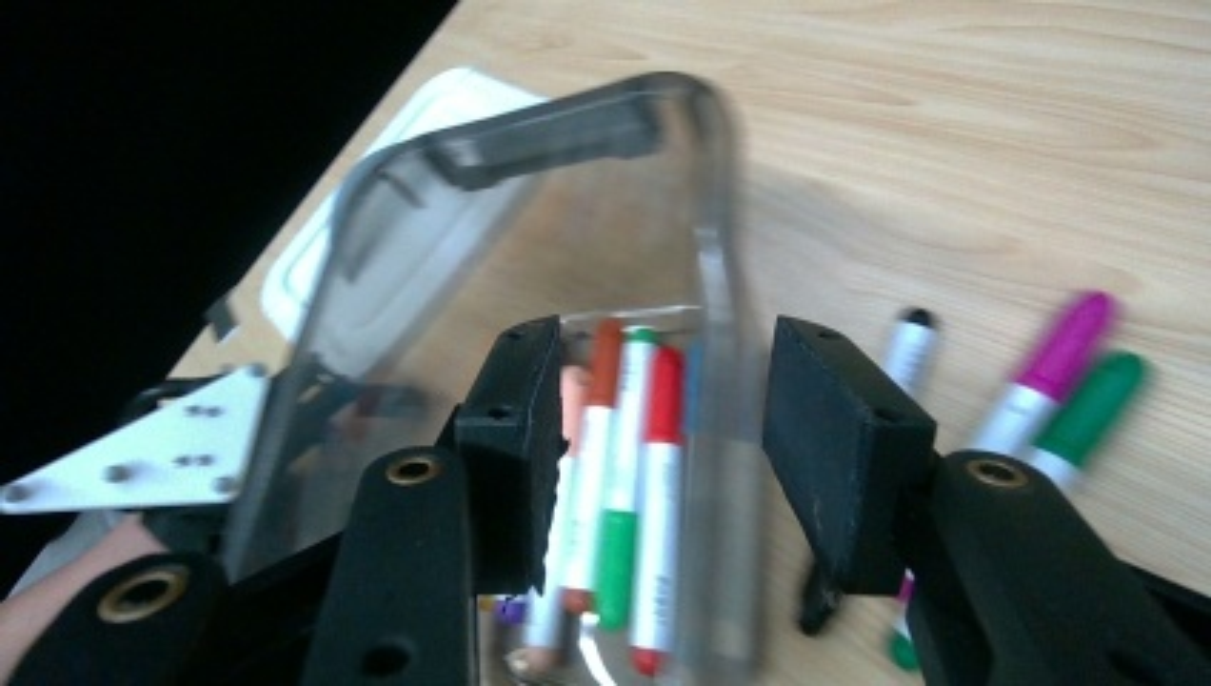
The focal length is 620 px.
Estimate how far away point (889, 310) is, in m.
0.27
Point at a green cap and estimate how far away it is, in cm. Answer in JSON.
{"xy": [1083, 421], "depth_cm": 21.4}
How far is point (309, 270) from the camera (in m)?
0.47
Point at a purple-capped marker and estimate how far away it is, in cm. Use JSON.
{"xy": [1058, 364], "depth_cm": 22.2}
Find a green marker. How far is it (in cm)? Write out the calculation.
Pixel: (621, 521)
Edge pixels: (608, 630), (641, 326)
Apparent size = sqrt((641 - 608)^2 + (630 - 326)^2) = 306 px
True size ≈ 13.5 cm
Distance = focal length * true size / apparent size = 620 * 13.5 / 306 = 27.4 cm
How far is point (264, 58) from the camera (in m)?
0.64
